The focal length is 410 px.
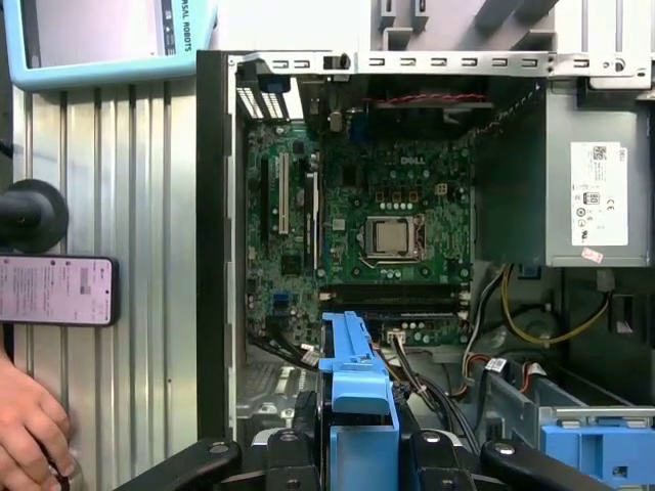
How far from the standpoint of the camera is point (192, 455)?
0.101 meters

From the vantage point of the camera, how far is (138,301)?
0.460m

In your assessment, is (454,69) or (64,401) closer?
(454,69)

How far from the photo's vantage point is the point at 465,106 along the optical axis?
0.300m

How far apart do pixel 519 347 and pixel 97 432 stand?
0.488 m

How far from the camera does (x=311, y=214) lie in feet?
1.222

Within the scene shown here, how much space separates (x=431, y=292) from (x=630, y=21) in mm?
384

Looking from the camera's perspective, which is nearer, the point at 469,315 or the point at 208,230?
the point at 208,230

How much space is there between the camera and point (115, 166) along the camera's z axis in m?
0.459

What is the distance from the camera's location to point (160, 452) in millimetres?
457

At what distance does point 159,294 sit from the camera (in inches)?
18.08

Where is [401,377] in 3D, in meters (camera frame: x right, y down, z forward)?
(0.072, 0.125, 0.395)

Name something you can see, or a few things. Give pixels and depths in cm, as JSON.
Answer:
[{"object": "circuit board", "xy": [378, 224], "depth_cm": 43.7}, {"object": "worktop", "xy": [154, 307], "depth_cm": 46.0}, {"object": "phone", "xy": [55, 289], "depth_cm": 44.8}]

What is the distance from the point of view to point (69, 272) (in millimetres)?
447

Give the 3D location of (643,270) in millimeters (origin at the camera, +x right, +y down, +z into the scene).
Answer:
(245, 16, 310)

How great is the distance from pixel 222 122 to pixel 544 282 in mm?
382

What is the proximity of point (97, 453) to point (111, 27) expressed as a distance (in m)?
0.477

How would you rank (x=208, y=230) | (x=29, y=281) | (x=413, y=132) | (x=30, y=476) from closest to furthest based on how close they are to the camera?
1. (x=208, y=230)
2. (x=413, y=132)
3. (x=30, y=476)
4. (x=29, y=281)
